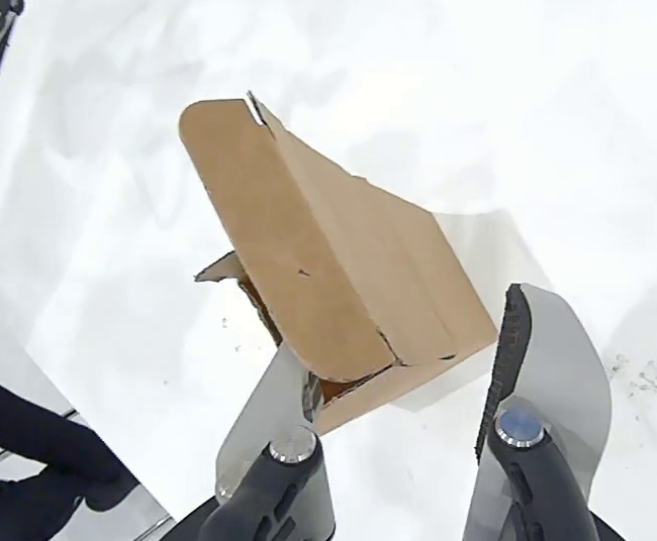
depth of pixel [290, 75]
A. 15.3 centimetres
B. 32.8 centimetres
B

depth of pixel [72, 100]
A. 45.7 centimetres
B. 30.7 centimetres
A

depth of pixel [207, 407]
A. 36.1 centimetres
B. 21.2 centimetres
A

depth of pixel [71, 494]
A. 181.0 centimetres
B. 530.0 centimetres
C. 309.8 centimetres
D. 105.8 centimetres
D

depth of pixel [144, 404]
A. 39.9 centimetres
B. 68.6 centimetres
A

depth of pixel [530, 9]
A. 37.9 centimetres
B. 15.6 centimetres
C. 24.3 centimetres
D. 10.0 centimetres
C

